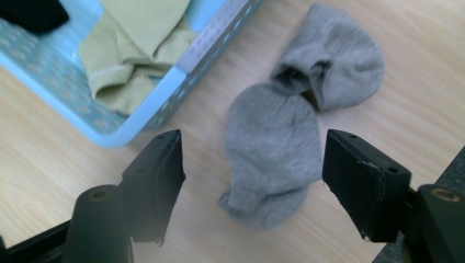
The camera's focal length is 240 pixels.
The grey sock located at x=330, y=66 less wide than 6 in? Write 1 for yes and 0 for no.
1
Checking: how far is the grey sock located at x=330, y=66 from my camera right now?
8 in
